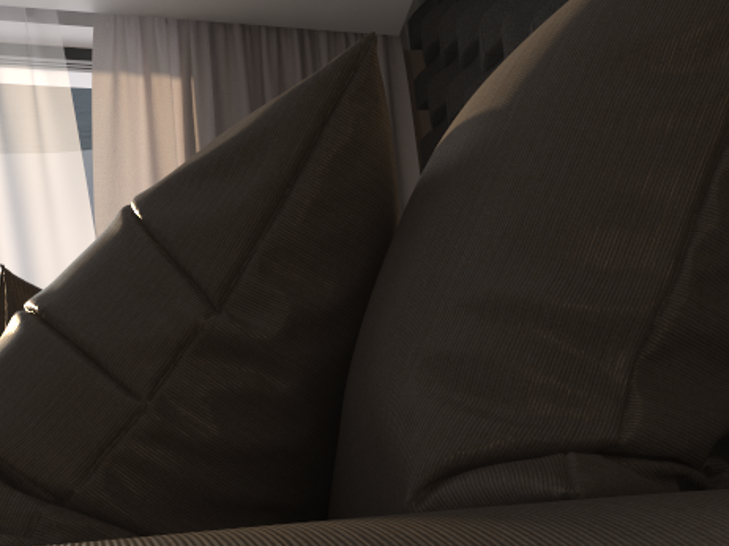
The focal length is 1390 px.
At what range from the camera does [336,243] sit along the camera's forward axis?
3.57 feet

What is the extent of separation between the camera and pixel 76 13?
421 cm

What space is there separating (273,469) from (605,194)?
0.36 meters

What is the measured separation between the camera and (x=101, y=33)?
4.14 m

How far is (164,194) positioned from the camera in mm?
1135

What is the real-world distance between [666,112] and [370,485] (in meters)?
0.32

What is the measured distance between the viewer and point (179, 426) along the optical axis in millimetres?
1058

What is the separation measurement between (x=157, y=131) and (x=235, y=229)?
3.05m

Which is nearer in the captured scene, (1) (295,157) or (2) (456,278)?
(2) (456,278)

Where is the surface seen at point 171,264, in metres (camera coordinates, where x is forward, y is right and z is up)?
(1.09, -0.15, 0.01)

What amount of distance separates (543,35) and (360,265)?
0.76 ft

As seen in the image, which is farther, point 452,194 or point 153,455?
point 153,455

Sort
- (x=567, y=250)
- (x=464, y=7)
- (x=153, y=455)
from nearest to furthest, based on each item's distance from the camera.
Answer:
(x=567, y=250) → (x=153, y=455) → (x=464, y=7)

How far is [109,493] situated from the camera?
105cm

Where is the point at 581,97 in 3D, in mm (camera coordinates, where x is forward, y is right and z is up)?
(953, 150, 121)

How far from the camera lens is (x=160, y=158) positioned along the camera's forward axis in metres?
4.03

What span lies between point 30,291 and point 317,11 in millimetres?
2887

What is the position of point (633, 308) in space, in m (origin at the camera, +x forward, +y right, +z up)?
(0.88, 0.17, -0.02)

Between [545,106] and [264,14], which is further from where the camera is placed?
[264,14]

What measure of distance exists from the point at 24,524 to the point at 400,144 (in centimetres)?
337

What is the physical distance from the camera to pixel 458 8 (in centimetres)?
377

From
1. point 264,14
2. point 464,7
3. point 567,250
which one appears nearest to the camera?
point 567,250

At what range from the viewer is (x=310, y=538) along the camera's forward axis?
1.85 feet
